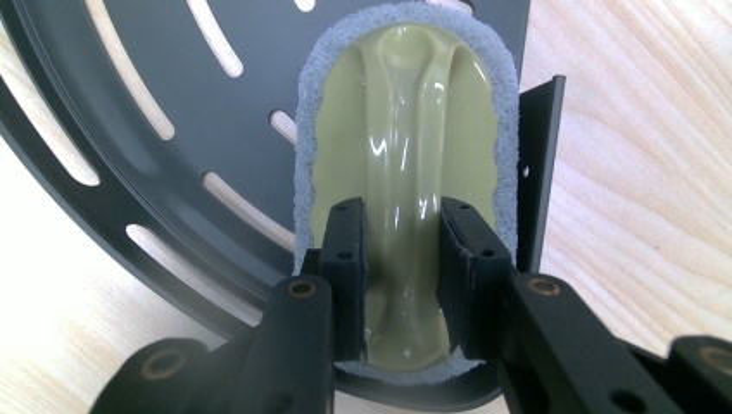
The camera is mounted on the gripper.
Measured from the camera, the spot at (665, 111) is 15.8 centimeters away.
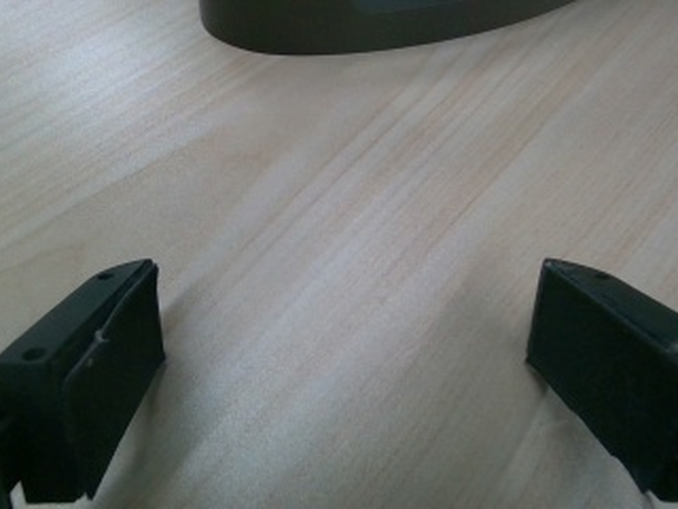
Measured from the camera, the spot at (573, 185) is 13.3 centimeters away.
